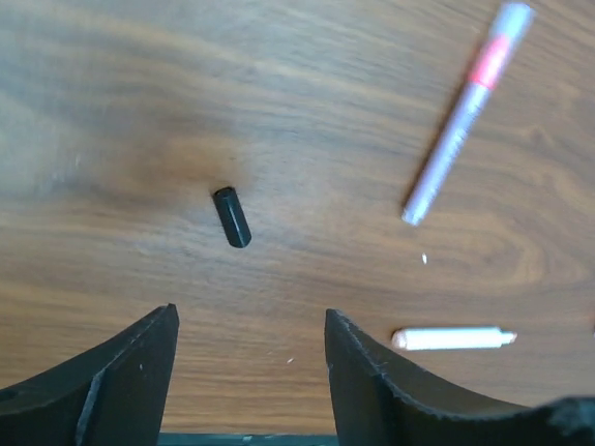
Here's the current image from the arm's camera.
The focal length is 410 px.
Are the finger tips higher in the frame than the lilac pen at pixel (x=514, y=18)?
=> no
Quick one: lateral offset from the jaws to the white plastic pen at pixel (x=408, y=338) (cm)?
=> 10.4 right
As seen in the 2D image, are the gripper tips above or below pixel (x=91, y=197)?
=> below
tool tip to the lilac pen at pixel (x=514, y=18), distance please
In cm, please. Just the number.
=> 19.8
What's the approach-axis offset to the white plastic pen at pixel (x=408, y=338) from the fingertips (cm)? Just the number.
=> 6.1
